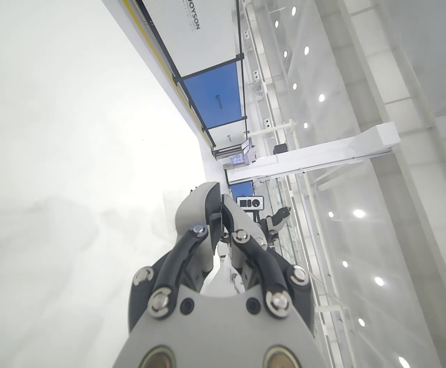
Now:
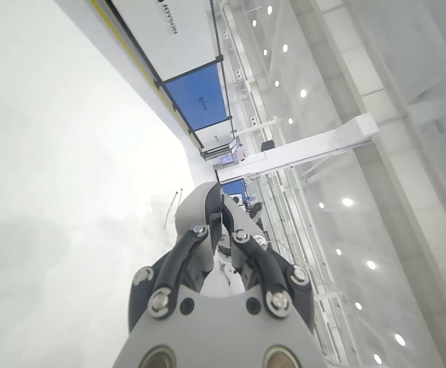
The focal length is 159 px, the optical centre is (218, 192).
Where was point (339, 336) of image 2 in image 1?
[338, 350]
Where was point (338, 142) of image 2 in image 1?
[355, 150]
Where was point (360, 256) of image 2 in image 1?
[368, 270]
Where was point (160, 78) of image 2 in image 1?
[179, 74]
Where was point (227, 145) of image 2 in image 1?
[239, 145]
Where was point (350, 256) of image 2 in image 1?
[357, 269]
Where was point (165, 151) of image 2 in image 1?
[180, 145]
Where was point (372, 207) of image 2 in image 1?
[386, 221]
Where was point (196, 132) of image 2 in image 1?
[210, 130]
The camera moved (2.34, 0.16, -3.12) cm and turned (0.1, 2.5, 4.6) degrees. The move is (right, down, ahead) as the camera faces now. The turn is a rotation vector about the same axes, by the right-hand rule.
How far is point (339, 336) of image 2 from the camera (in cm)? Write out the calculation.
Match in image 1: (338, 350)
Lens distortion: too large to triangulate
Depth by eye ≈ 417.5 cm
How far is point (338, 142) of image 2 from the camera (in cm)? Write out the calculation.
Match in image 1: (355, 150)
Lens distortion: small
With the camera's turn undone = (355, 150) rotated by (-0.1, -2.5, -4.6) degrees = (340, 142)
Parallax in x = 340 − 338 = 2 px, too small to triangulate
Depth by eye ≈ 273.7 cm
